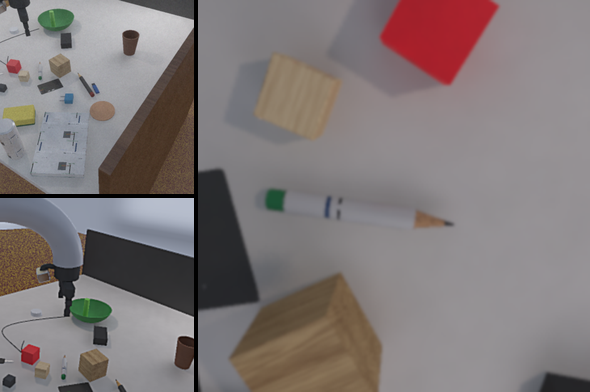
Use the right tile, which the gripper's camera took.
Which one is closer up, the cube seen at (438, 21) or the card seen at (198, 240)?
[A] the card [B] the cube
B
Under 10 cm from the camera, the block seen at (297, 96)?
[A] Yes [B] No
B
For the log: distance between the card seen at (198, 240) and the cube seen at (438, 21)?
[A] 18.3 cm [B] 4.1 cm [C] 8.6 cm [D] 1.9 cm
A
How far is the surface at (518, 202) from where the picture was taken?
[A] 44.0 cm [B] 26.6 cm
B
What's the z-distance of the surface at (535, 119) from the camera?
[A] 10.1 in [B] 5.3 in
A
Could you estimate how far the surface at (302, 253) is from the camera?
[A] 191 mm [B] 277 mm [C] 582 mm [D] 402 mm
B
